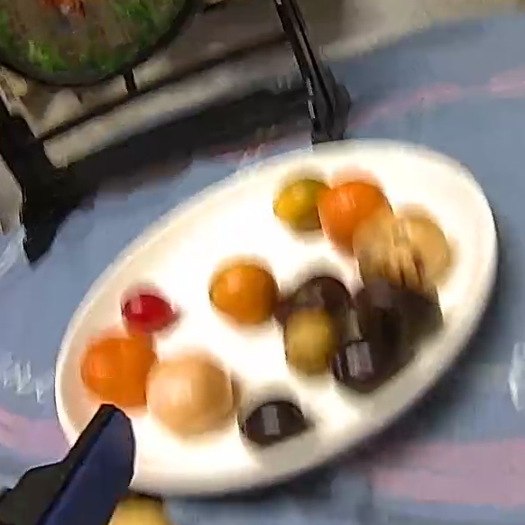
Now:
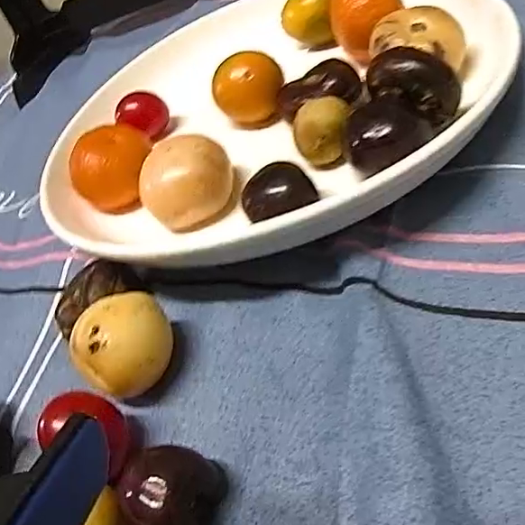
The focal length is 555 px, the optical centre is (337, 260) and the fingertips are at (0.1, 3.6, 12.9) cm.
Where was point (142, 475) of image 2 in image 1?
out of view
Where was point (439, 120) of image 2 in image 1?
[418, 339]
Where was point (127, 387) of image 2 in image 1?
out of view
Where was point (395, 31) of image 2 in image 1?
[377, 241]
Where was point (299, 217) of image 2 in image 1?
[293, 449]
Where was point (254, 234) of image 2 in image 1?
[253, 465]
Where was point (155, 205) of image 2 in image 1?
[162, 415]
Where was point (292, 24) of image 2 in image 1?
[284, 215]
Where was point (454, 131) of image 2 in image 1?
[433, 349]
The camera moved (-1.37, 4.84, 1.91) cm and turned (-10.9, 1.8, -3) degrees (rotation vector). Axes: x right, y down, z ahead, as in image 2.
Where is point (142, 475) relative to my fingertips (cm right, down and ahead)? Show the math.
Same point in image 1: out of view, so can't triangulate
Depth by eye ~ 14.2 cm
Right of the camera ~ -5.5 cm
Down from the camera ~ 6.1 cm
Offset = (right, down, depth) - fingertips = (-5.5, 6.1, 14.2) - (0.1, 3.6, 12.9) = (-5.6, 2.5, 1.3) cm
Would the fingertips close on that exact spot? no
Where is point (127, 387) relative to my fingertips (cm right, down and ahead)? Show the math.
Same point in image 1: out of view, so can't triangulate
Depth by eye ~ 17.7 cm
Right of the camera ~ -7.2 cm
Down from the camera ~ 4.4 cm
Offset = (right, down, depth) - fingertips = (-7.2, 4.4, 17.7) - (0.1, 3.6, 12.9) = (-7.3, 0.8, 4.8) cm
Would the fingertips close on that exact spot? no
